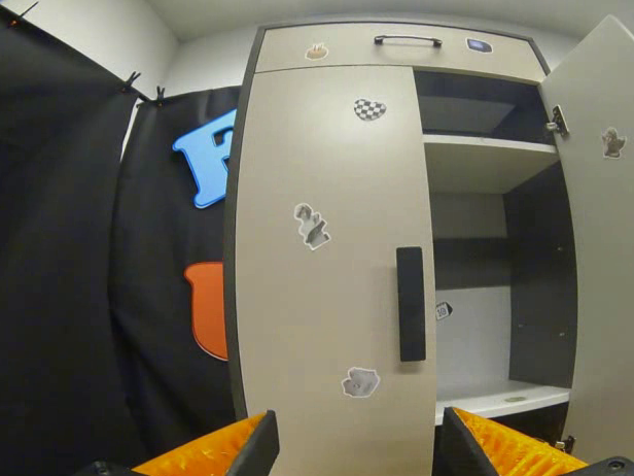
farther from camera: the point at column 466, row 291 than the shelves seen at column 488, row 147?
yes

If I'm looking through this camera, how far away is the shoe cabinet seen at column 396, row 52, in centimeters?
I'd estimate 44.7 centimeters.

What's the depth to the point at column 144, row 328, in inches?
Roughly 30.4 inches from the viewpoint.

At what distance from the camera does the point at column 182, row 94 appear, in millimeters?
The depth is 1002 millimeters.

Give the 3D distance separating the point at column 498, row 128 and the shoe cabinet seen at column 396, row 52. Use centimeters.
About 32.4 centimeters.

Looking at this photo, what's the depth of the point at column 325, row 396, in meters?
Maybe 0.353 meters.

